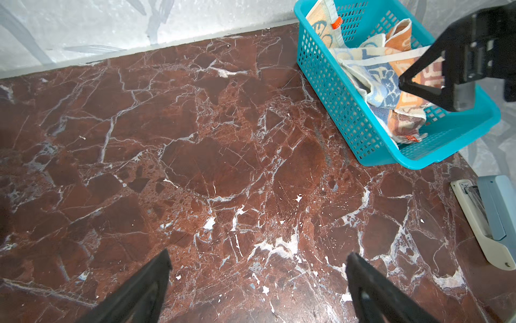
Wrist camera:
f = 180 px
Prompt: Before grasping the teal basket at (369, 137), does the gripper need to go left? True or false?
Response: false

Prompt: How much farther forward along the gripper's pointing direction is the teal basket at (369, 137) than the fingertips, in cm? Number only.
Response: 22.8

